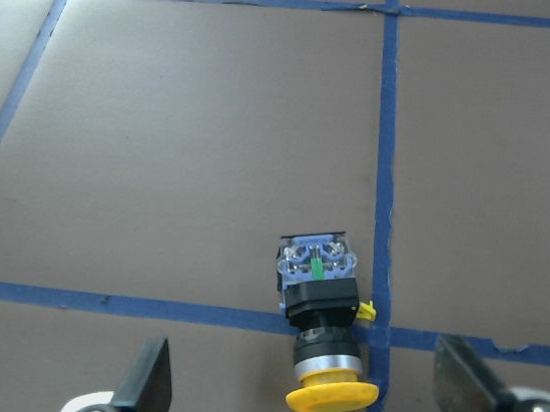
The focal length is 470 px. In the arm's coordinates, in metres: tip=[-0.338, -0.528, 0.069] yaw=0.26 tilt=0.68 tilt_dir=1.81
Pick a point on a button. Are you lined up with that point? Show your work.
Button: pixel (322, 321)
Spot straight below the gripper: (295, 378)
Error right in the image ≈ 0.012 m
Error up in the image ≈ 0.024 m
Image right, in the arm's axes = (cos(yaw), sin(yaw)) = (cos(0.26), sin(0.26)) = (0.966, 0.257)
Image up, in the arm's axes = (-sin(yaw), cos(yaw)) = (-0.257, 0.966)
Move = error right × image right + error up × image up = 0.012 × (0.966, 0.257) + 0.024 × (-0.257, 0.966) = (0.005, 0.026) m
Target = tip + move = (-0.338, -0.528) + (0.005, 0.026) = (-0.333, -0.502) m
Length of the move = √(0.005² + 0.026²) = 0.026 m
Lined up (within 0.02 m)? 0.026 ≥ 0.02, so no
